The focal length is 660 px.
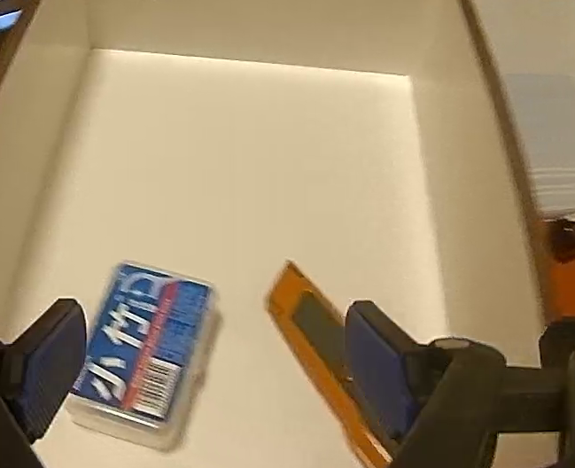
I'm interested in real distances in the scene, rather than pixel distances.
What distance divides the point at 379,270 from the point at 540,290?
14.1 centimetres

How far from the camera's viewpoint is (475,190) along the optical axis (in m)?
0.334

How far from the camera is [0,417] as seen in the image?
0.077 metres

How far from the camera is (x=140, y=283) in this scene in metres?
0.321

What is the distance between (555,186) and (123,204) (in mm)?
291

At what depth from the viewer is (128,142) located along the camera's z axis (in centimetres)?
41.6

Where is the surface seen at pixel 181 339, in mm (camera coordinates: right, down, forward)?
(-49, 50, 306)

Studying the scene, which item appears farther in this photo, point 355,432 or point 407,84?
point 407,84

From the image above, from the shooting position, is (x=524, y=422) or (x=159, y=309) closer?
(x=524, y=422)

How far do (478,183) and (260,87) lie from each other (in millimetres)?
192

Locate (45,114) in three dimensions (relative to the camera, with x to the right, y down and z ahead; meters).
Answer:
(-0.143, -0.069, 0.369)

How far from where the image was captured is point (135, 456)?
0.987 feet

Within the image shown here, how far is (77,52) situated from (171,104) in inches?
2.96

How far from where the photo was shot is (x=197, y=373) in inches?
13.01

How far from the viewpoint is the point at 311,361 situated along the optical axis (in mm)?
329

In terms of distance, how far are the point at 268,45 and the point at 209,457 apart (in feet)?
0.950

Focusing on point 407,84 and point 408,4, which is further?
point 407,84

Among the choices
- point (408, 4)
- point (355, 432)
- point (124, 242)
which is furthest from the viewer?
point (408, 4)

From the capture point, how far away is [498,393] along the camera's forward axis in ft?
0.299

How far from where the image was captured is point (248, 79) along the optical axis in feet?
1.516

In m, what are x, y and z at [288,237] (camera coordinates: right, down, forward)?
(0.001, 0.002, 0.388)

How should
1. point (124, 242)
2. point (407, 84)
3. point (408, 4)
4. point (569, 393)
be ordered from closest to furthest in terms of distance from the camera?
point (569, 393) → point (124, 242) → point (408, 4) → point (407, 84)

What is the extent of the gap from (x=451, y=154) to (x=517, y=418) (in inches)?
11.77
